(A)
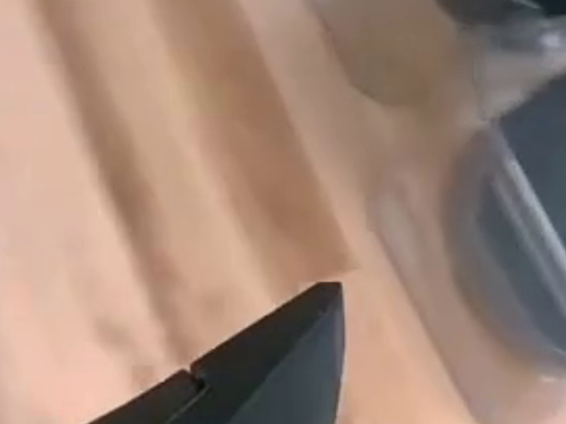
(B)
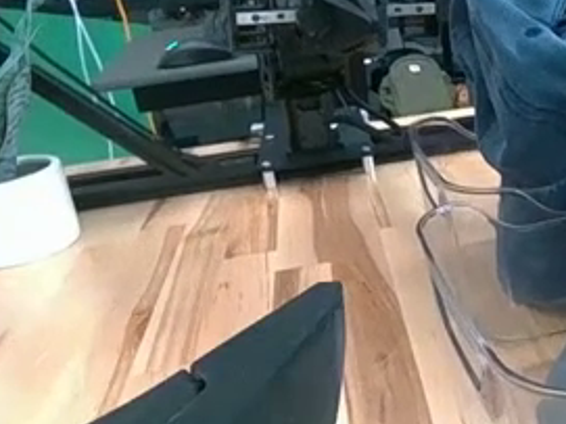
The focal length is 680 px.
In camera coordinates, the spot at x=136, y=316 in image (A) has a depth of 0.268m.
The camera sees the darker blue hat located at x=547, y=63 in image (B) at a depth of 0.334m.
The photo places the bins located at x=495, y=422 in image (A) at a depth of 0.301m.
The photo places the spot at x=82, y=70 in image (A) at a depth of 0.298m.
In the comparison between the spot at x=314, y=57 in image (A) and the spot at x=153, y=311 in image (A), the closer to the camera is the spot at x=153, y=311 in image (A).
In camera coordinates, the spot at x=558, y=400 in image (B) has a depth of 0.204m.
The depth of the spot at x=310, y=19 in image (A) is 0.355m.
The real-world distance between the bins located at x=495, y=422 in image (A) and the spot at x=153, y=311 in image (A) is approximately 0.159m.
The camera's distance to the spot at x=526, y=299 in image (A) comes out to 0.293m.
